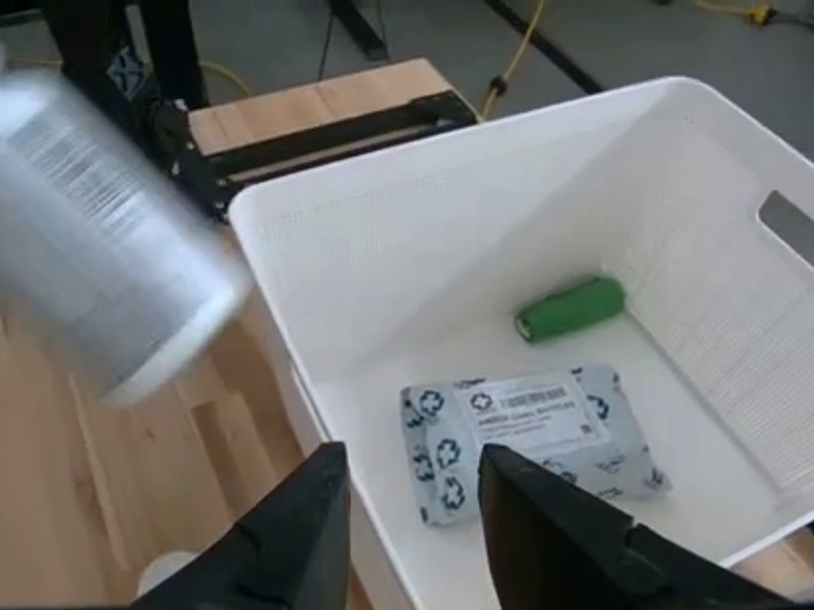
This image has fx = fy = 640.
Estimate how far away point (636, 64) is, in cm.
245.0
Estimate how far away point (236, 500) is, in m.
0.500
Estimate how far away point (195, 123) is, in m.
0.773
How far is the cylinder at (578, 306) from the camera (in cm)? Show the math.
Actual span: about 10.8 cm
Opposite edges: (519, 331), (622, 289)
Span in pixels = sqrt((622 - 519)^2 + (331 - 289)^2) = 111 px
Distance from the camera = focal length * actual span / span in pixels = 640 * 10.8 / 111 = 62.3 cm
